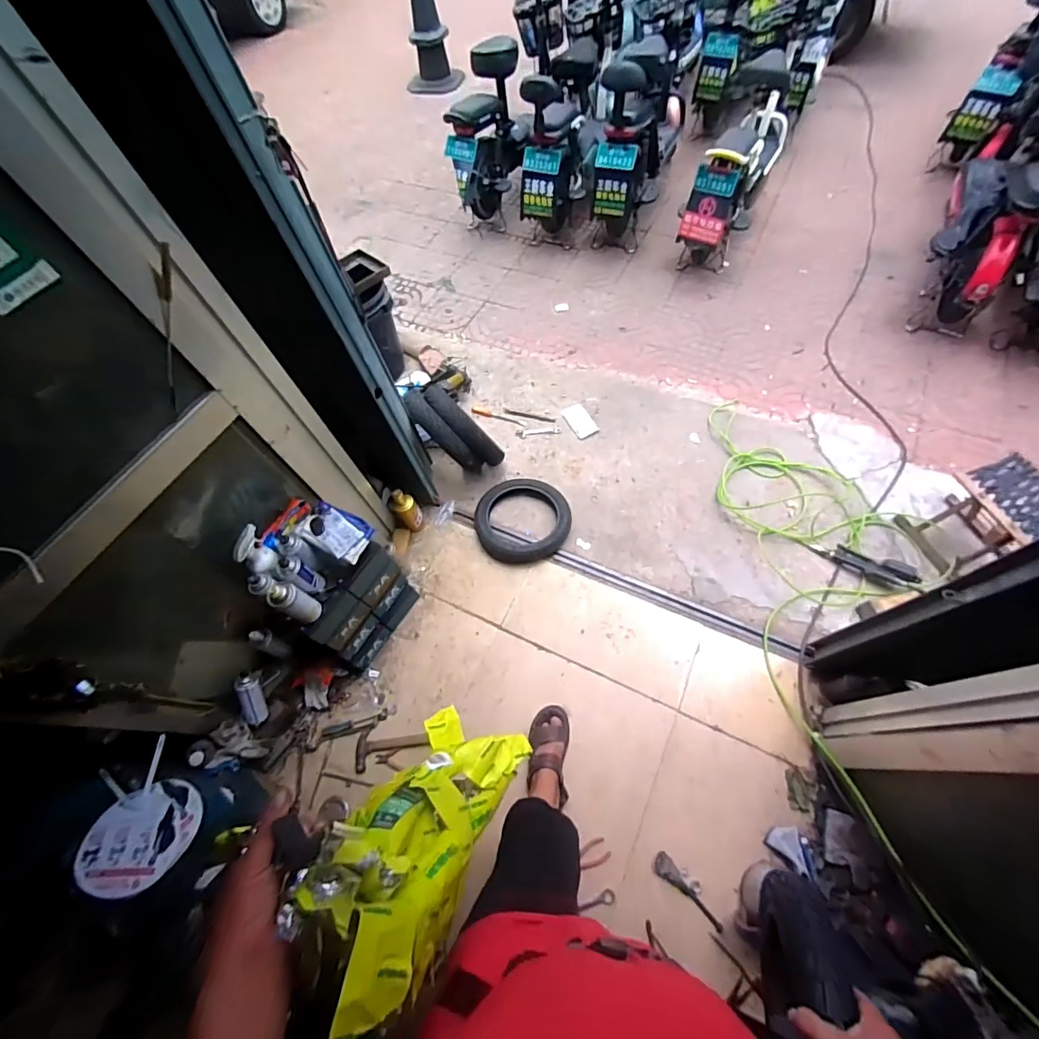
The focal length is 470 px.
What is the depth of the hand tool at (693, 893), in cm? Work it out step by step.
Edge pixels: (653, 860), (723, 927)
True size across the line of sight ≈ 24.2 cm
Size in pixels = √((723 − 653)² + (927 − 860)²) = 97 px
Depth = focal length × true size ÷ size in pixels = 470 × 24.2 ÷ 97 = 117.3 cm
